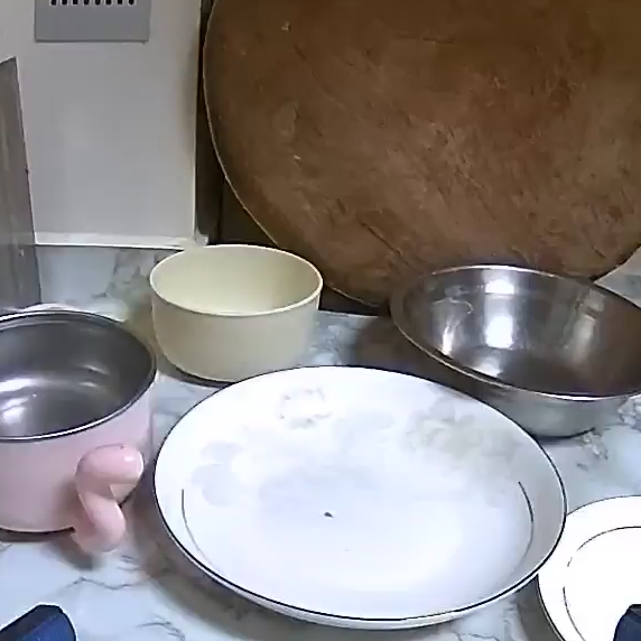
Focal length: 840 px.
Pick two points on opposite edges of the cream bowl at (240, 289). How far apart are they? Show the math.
True size ≈ 10.1 cm
Edges: (152, 313), (315, 313)
Size in pixels = 315 - 152 = 163 px
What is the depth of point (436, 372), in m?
0.549
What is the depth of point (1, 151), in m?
0.490
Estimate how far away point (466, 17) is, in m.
0.504
